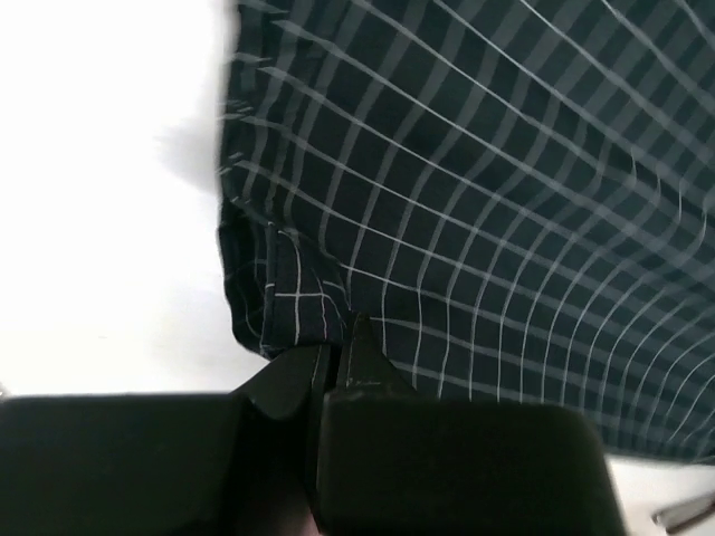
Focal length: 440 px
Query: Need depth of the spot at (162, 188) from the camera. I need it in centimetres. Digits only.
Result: 15.7
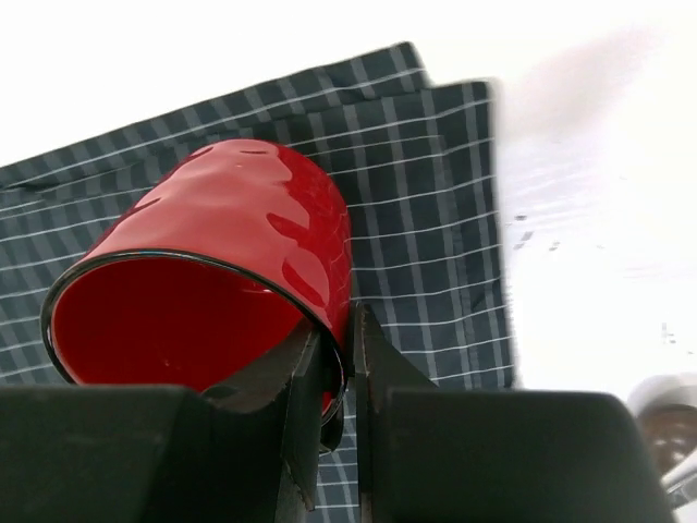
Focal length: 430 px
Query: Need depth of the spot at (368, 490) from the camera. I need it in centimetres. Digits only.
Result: 6.4
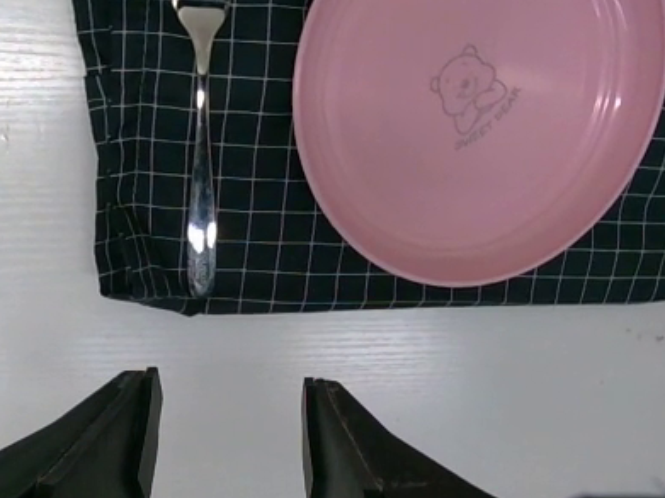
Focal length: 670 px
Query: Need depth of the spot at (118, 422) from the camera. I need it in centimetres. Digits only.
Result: 11.4
